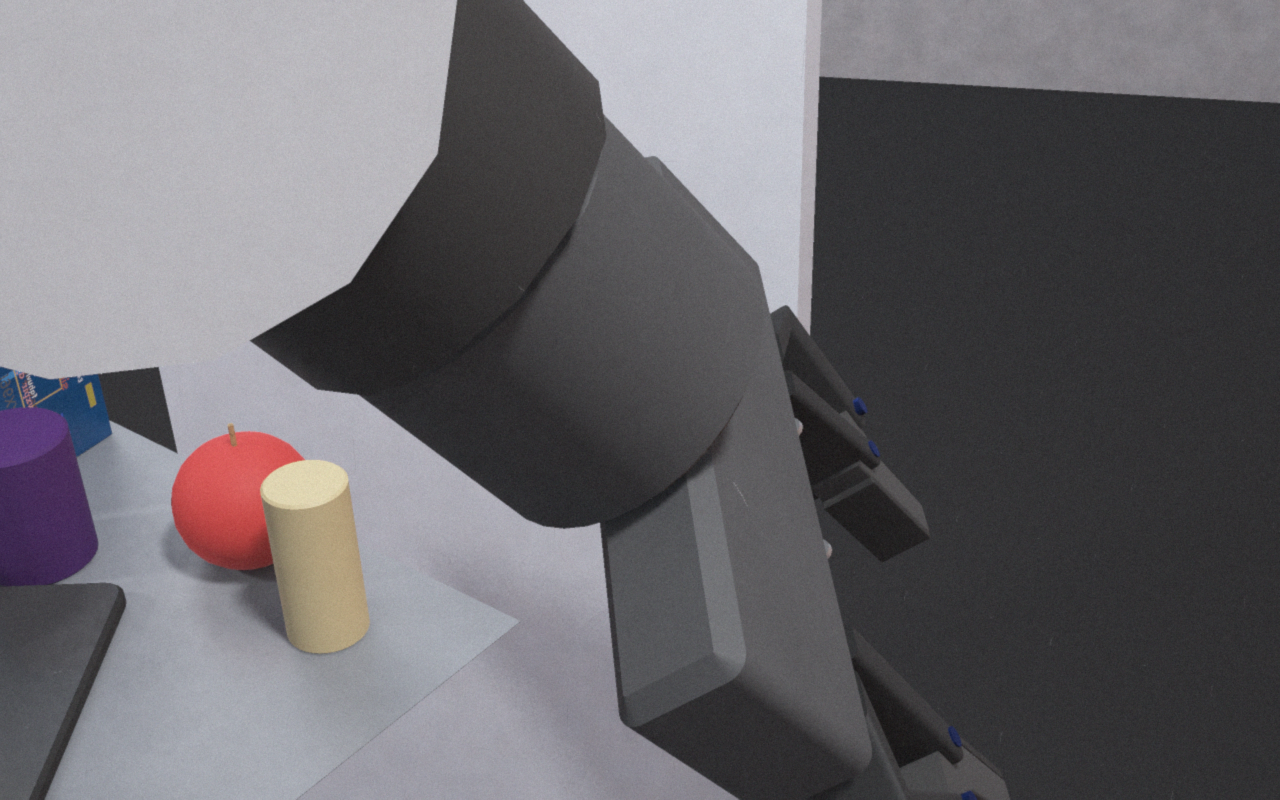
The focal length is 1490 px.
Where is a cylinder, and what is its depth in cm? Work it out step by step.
Pixel: (316, 555)
Endpoints: (300, 461), (331, 651)
Span in pixels = √((331 − 300)² + (651 − 461)²) = 193 px
True span ≈ 7.8 cm
Depth = focal length × true span ÷ span in pixels = 1490 × 7.8 ÷ 193 = 60.2 cm
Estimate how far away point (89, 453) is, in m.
0.734
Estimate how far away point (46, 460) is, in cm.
61.9
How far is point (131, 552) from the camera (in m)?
0.663
